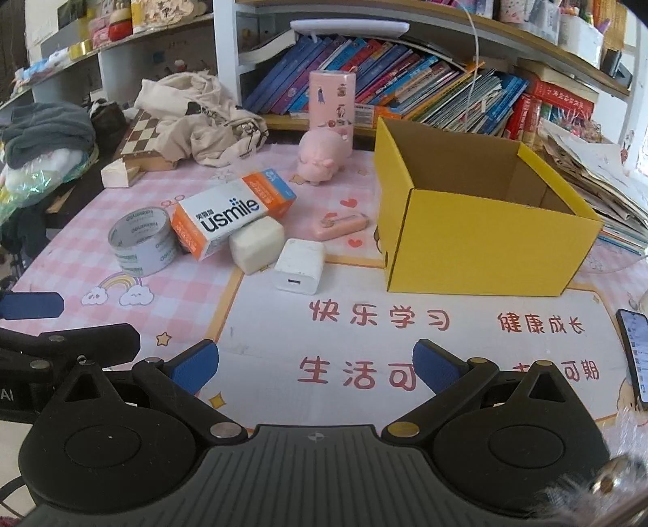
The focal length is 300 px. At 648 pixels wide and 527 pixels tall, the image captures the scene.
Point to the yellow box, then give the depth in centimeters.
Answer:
(482, 247), 25.5 centimeters

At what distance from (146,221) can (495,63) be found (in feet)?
2.621

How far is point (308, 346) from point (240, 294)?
91mm

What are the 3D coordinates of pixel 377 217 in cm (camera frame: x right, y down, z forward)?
(8.4, -6.9, 38.6)

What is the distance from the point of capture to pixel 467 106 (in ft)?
1.788

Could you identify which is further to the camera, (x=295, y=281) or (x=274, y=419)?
(x=295, y=281)

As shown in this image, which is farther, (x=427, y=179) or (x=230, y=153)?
(x=230, y=153)

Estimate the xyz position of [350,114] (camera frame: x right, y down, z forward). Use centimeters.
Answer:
(6.6, -27.7, 48.7)

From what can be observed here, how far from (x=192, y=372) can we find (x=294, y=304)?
0.628 feet

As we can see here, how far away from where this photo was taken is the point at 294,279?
294 millimetres

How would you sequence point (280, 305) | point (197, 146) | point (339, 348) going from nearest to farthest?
1. point (339, 348)
2. point (280, 305)
3. point (197, 146)

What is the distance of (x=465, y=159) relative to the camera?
1.312ft

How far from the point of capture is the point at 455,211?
23.1 cm

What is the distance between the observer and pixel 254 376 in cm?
23.7

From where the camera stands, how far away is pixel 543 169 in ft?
1.028

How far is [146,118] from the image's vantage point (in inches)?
20.67

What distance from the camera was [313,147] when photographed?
0.432 metres

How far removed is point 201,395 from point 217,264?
0.512 feet
